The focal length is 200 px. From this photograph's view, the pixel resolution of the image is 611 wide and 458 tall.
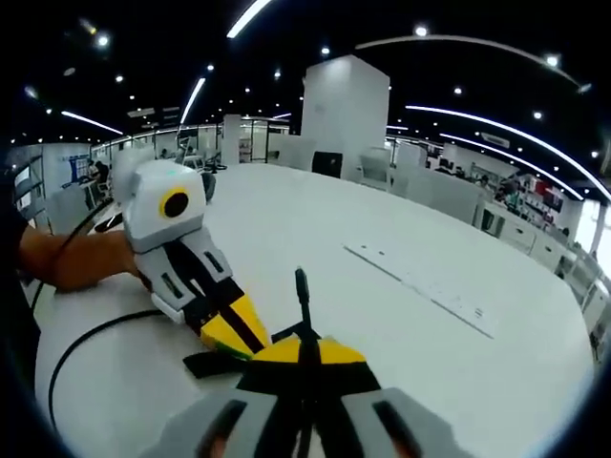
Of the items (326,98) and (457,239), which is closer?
(457,239)

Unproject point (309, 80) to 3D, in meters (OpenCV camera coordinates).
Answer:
(0.031, -2.588, 2.452)

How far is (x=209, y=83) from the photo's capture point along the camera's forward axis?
3.06 metres

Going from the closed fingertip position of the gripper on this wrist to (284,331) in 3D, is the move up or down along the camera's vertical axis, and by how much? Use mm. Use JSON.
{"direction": "down", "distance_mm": 34}

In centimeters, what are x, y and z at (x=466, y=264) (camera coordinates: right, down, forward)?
(33.5, 4.9, 32.5)

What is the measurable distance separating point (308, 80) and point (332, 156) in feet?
4.95

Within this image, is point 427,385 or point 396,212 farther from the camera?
point 396,212

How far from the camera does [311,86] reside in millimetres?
2472

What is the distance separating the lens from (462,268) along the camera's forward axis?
311mm

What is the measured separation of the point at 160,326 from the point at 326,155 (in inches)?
105.09

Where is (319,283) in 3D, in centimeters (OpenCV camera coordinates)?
(1.5, 5.6, 25.9)

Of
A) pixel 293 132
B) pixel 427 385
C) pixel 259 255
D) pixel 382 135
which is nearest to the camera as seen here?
pixel 427 385

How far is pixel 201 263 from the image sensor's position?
0.16 meters

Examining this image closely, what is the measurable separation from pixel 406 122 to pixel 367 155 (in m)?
4.06

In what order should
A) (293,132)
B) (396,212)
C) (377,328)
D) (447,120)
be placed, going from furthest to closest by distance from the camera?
(447,120) > (293,132) > (396,212) > (377,328)

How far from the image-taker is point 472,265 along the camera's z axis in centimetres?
32.1

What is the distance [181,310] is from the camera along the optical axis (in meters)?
0.12

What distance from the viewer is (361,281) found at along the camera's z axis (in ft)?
0.88

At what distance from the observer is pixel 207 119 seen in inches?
191.41

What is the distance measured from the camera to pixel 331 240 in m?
0.38

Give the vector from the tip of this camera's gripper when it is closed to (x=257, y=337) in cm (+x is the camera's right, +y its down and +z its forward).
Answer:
(-5.2, 2.1, 1.5)

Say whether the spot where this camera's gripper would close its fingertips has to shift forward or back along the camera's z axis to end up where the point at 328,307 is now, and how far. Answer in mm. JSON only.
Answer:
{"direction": "forward", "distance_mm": 92}

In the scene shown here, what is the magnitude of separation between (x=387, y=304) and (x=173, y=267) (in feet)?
0.79

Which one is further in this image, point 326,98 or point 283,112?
point 283,112

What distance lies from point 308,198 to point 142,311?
0.56 metres

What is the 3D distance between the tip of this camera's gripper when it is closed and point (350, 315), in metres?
0.10

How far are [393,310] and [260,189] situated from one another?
640mm
